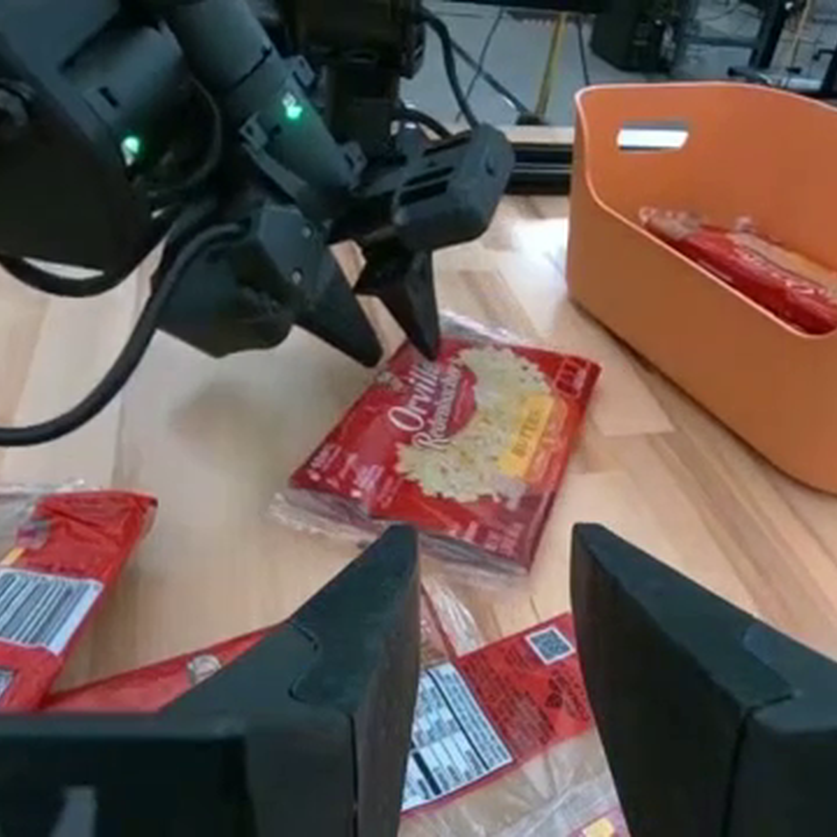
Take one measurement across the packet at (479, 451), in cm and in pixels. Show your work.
Real size: about 10.4 cm
Edge pixels: (339, 420), (566, 471)
Size in pixels = sqrt((566 - 339)^2 + (471 - 420)^2) = 233 px
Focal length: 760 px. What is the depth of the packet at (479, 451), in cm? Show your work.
Depth = focal length * real size / size in pixels = 760 * 10.4 / 233 = 33.9 cm
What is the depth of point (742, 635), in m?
0.072
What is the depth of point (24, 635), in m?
0.236
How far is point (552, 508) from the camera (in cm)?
33.4
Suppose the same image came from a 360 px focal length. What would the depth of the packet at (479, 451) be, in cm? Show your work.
Depth = focal length * real size / size in pixels = 360 * 10.4 / 233 = 16.1 cm
